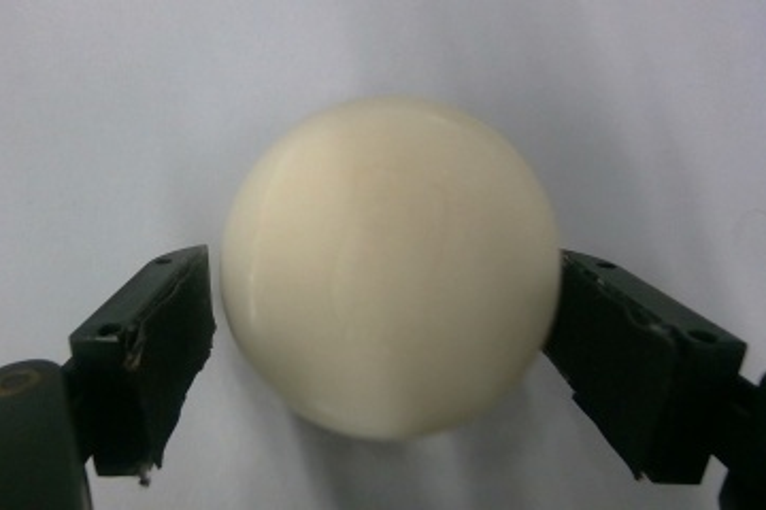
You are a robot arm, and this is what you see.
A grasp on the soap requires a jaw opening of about 0.059 m.
